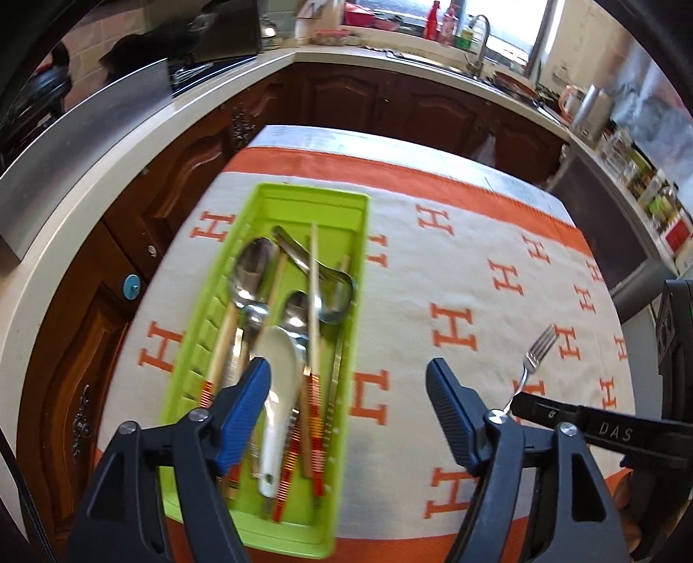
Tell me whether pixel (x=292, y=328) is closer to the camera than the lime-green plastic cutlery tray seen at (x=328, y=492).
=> nope
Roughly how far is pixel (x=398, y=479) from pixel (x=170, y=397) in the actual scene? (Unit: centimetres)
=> 17.0 cm
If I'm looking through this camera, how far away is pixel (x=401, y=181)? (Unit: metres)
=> 0.356 m
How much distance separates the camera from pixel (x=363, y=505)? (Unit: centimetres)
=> 14.2 cm
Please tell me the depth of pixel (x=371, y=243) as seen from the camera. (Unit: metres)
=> 0.281 m
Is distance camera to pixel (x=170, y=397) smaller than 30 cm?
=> yep
